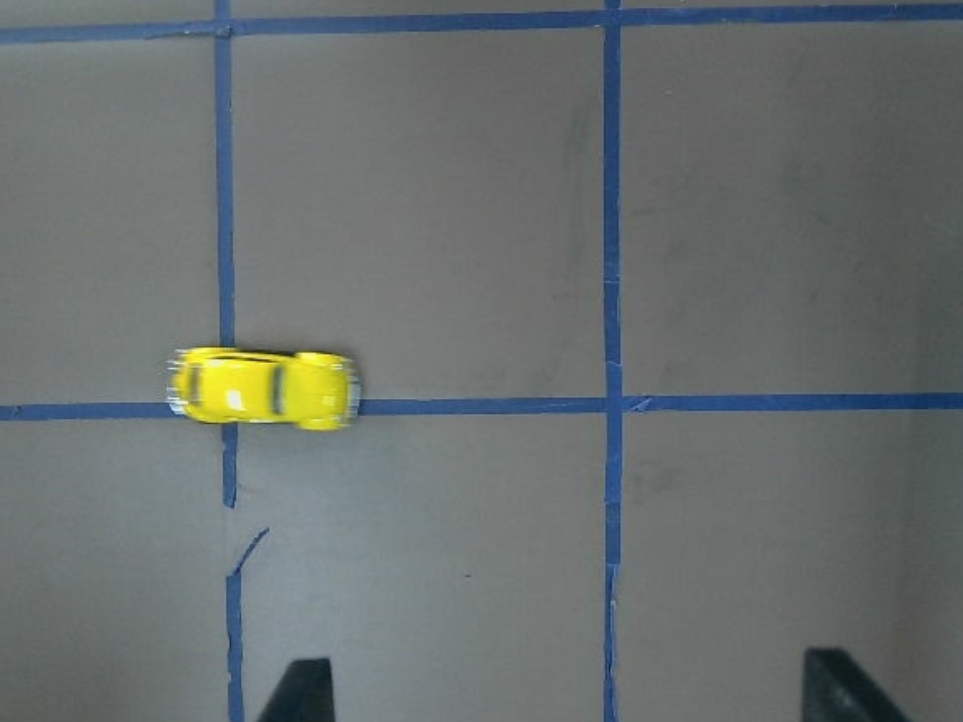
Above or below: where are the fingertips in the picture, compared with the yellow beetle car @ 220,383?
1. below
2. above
1
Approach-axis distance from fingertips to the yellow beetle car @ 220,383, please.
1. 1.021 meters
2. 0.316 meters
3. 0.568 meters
2
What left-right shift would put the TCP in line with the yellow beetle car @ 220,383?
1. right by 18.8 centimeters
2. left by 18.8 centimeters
2
